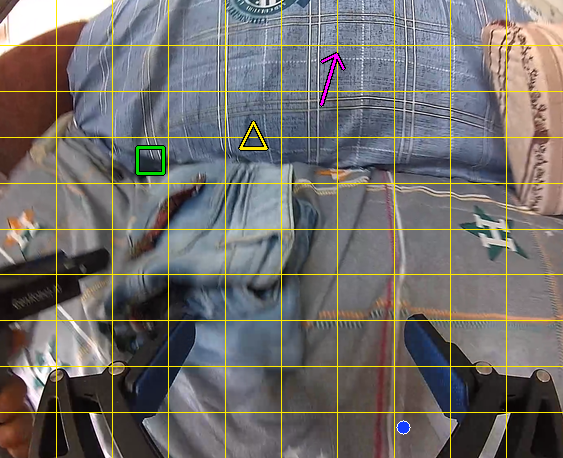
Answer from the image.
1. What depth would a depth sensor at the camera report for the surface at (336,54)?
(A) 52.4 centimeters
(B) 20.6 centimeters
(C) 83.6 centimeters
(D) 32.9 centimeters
D
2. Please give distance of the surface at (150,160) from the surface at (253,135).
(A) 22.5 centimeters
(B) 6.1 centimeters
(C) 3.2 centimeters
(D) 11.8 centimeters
A
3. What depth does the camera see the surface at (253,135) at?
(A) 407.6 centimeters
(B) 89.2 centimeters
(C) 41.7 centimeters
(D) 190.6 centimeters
C
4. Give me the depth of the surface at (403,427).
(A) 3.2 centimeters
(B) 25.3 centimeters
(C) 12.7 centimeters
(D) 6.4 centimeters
C
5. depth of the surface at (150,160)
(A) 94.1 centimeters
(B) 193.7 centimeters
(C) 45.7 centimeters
C
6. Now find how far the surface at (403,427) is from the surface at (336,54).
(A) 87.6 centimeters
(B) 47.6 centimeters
B
